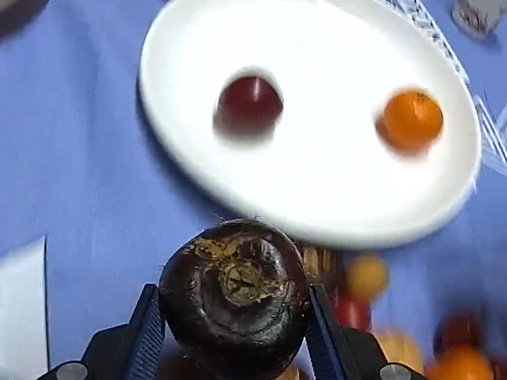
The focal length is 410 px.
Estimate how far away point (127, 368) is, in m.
0.08
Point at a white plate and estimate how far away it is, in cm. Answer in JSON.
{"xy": [332, 47], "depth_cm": 33.1}
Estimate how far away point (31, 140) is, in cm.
25.2
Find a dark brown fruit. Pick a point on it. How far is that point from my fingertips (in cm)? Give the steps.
Where the fingertips would meet: pixel (234, 298), depth ≈ 13.1 cm
Dark brown fruit: pixel (235, 286), depth ≈ 11.2 cm
Ahead = object depth - fingertip depth = 11.2 - 13.1 = -1.9 cm
Right of the fingertips ≈ 0.0 cm
Down from the fingertips ≈ -0.8 cm
Straight-line distance = √(ahead² + right² + down²) = √((-1.9)² + 0.0² + (-0.8)²) = 2.1 cm
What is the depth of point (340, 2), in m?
0.34
